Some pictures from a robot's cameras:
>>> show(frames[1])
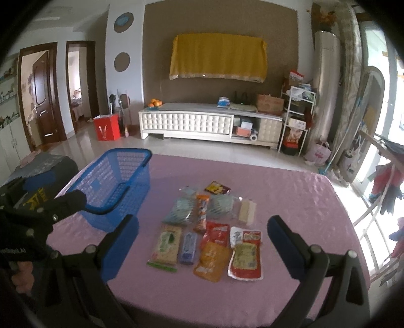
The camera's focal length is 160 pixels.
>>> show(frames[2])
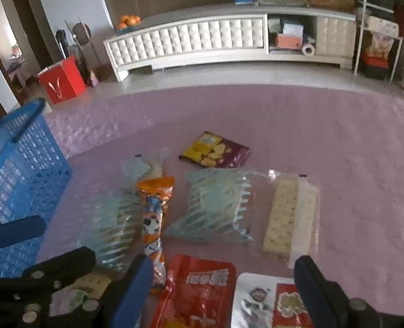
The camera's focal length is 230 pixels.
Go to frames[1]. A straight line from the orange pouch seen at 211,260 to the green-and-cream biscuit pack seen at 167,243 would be 0.107 m long.
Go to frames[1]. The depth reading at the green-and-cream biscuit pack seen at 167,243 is 0.320 m.
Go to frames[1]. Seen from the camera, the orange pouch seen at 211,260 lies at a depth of 0.295 m.
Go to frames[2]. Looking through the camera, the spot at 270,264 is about 0.180 m away.
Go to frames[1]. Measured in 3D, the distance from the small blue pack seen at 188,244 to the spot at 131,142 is 1.847 m.
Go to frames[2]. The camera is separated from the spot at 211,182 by 0.215 m.
